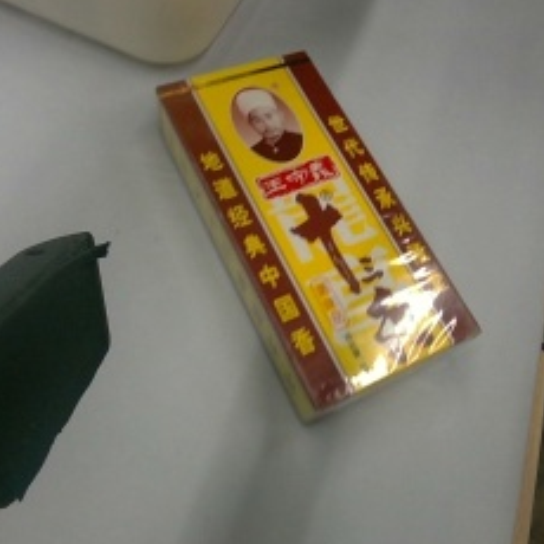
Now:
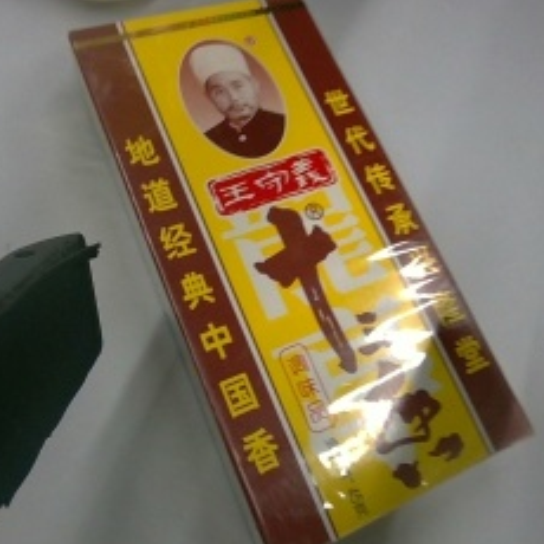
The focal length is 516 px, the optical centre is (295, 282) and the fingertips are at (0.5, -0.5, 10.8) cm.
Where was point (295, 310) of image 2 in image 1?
[318, 257]
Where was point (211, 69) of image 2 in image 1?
[251, 106]
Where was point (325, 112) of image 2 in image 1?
[329, 130]
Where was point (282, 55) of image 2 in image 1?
[297, 94]
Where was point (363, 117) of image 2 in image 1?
[354, 132]
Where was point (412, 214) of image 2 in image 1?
[392, 194]
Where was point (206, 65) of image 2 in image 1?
[247, 103]
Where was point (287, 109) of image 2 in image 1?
[303, 130]
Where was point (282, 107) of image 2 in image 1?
[300, 129]
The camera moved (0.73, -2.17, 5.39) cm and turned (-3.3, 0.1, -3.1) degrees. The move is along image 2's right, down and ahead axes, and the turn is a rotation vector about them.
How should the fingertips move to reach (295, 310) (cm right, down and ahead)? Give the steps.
Same point in image 1: (318, 257)
Lens distortion: small
Without the rotation = (318, 257) rotated by (3.3, -0.1, 3.1) degrees = (319, 228)
Shift in y = 228 − 310 = -82 px
Pixels from centre = 228 − 282 = -54 px
Depth = (focal length × move down − pixels from centre × move ahead) ÷ shift = (516 × (-2.17) − (-54) × 5.39) ÷ (-82) = (-1119.72 − (-291.06)) ÷ (-82) = -828.66 ÷ (-82) = 10.1 cm
Right of the camera = (x − centre x) × depth ÷ focal length = (295 − 295) × 10.1 ÷ 516 = 0.0 cm
Down from the camera = (y − centre y) × depth ÷ focal length = (310 − 282) × 10.1 ÷ 516 = 0.5 cm
From the fingertips = (right, down, depth) − fingertips = (0.0, 0.5, 10.1) − (0.5, -0.5, 10.8) = (-0.5, 1.0, -0.7) cm
Between the fingers? yes
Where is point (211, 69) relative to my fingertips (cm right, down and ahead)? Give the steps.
Same point in image 1: (251, 106)
Lens distortion: small
Without the rotation = (251, 106) rotated by (3.3, -0.1, 3.1) degrees = (260, 70)
Shift in x = 260 − 211 = 49 px
Pixels from centre = 260 − 295 = -35 px
Depth = (focal length × move right − pixels from centre × move ahead) ÷ shift = (516 × 0.73 − (-35) × 5.39) ÷ 49 = (376.68 − (-188.65)) ÷ 49 = 565.33 ÷ 49 = 11.5 cm
Right of the camera = (x − centre x) × depth ÷ focal length = (211 − 295) × 11.5 ÷ 516 = -1.9 cm
Down from the camera = (y − centre y) × depth ÷ focal length = (69 − 282) × 11.5 ÷ 516 = -4.7 cm
From the fingertips = (right, down, depth) − fingertips = (-1.9, -4.7, 11.5) − (0.5, -0.5, 10.8) = (-2.4, -4.2, 0.7) cm
Between the fingers? no
